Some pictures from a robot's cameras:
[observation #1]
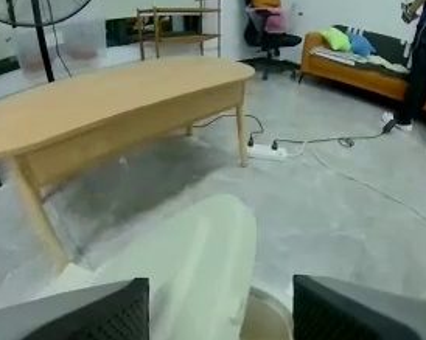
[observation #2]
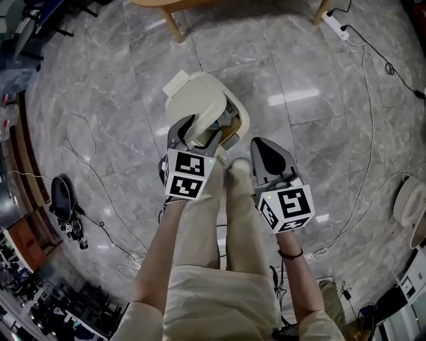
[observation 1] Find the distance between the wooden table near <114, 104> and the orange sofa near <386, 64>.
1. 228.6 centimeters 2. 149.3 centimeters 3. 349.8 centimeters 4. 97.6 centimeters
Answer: 1
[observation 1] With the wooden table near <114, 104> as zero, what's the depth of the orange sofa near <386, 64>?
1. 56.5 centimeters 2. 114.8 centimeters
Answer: 2
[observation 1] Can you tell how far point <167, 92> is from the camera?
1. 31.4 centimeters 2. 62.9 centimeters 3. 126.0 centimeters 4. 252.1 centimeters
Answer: 2
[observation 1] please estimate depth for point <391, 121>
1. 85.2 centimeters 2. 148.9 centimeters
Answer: 2
